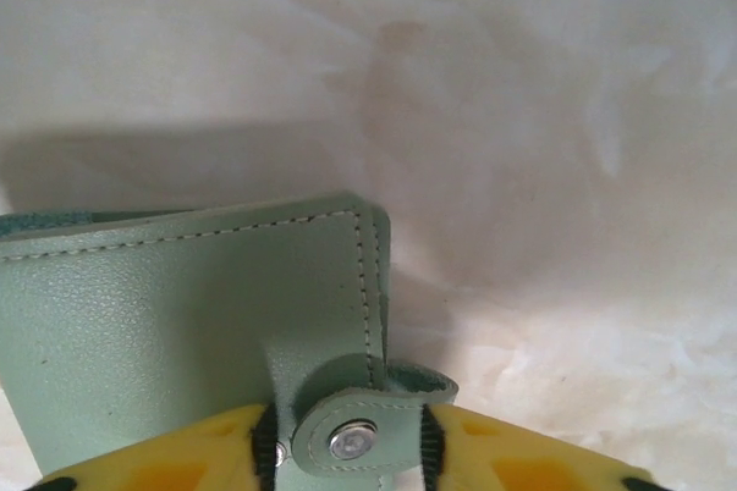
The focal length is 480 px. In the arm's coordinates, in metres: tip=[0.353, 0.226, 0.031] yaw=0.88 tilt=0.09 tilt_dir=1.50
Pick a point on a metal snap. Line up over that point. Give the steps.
Metal snap: at (352, 440)
Where the gripper would land: (349, 427)
Gap right in the image ≈ 0.001 m
Gap up in the image ≈ -0.002 m
Image right, in the arm's axes = (cos(yaw), sin(yaw)) = (cos(0.88), sin(0.88)) = (0.637, 0.771)
Image up, in the arm's axes = (-sin(yaw), cos(yaw)) = (-0.771, 0.637)
Move = gap right × image right + gap up × image up = 0.001 × (0.637, 0.771) + (-0.002) × (-0.771, 0.637) = (0.002, -0.001) m
New position = tip + move = (0.353, 0.226) + (0.002, -0.001) = (0.355, 0.225) m
Distance to move = √(0.002² + (-0.001)²) = 0.002 m
Lined up before the move (within 0.02 m)? 0.002 < 0.02, so yes
